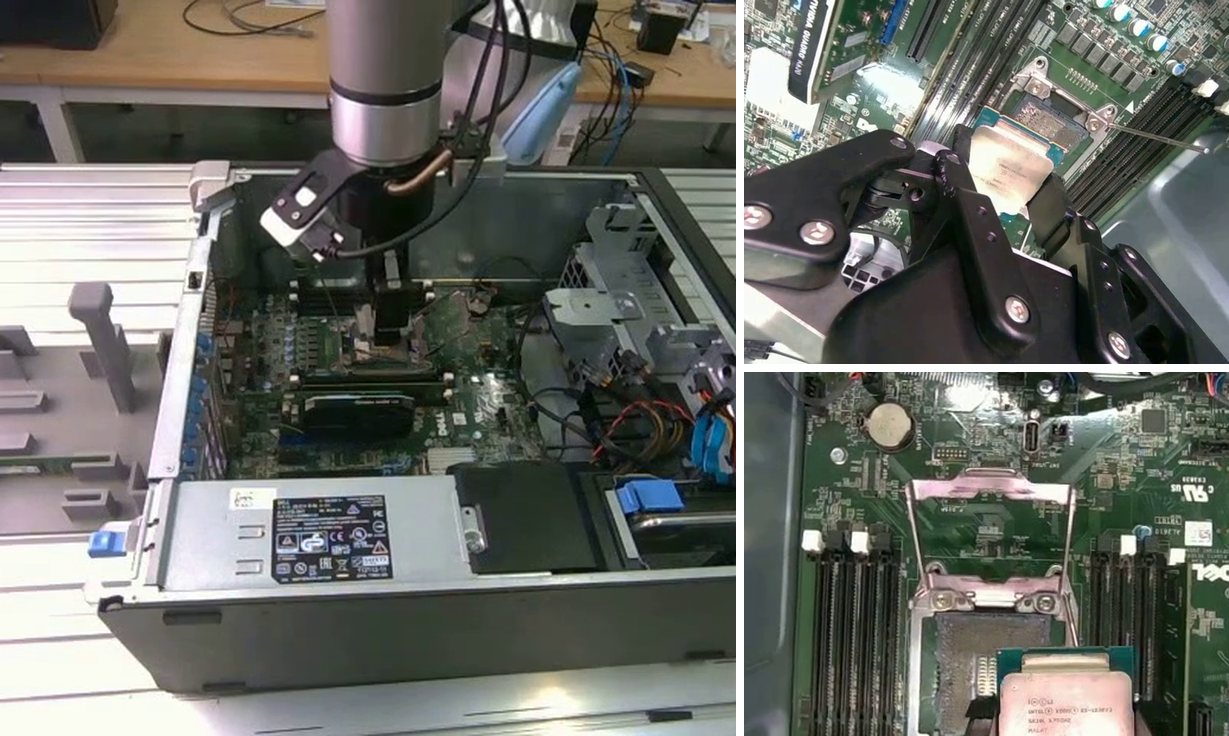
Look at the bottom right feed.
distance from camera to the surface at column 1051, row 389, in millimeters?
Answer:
around 217 mm
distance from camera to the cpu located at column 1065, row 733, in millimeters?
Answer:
around 145 mm
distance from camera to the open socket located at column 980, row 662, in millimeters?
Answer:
around 216 mm
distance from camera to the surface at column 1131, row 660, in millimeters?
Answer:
around 150 mm
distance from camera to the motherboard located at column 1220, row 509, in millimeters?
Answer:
around 211 mm
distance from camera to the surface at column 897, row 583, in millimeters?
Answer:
around 220 mm
